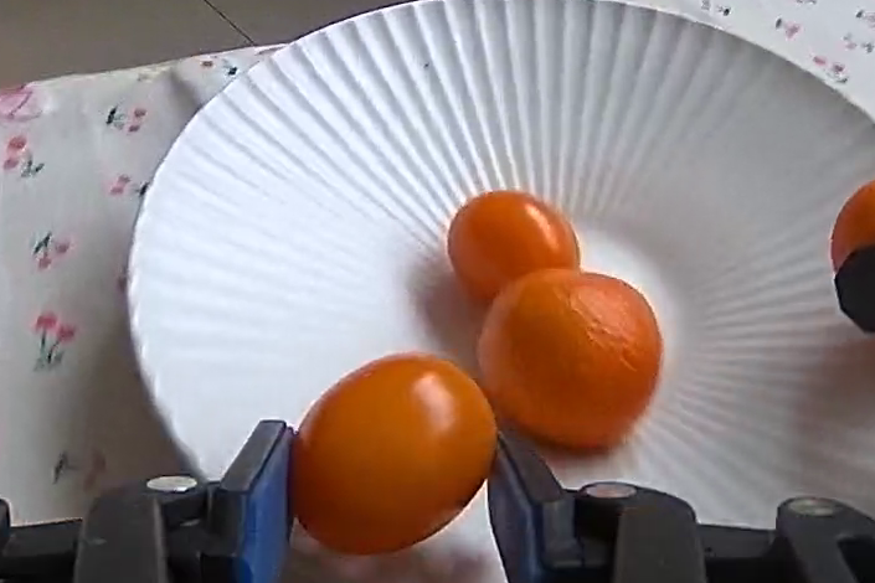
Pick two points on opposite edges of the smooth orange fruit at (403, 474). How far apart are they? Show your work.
Real size: about 2.9 cm
Edges: (336, 385), (443, 527)
Size in pixels = sqrt((443 - 336)^2 + (527 - 385)^2) = 178 px
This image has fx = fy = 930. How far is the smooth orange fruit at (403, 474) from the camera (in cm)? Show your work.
Distance from the camera = focal length * real size / size in pixels = 930 * 2.9 / 178 = 15.2 cm
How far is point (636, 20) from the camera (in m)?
0.286
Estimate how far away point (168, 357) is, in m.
0.188
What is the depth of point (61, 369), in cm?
23.0
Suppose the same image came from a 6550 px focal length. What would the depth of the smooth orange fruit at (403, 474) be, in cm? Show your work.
Distance from the camera = focal length * real size / size in pixels = 6550 * 2.9 / 178 = 106.7 cm
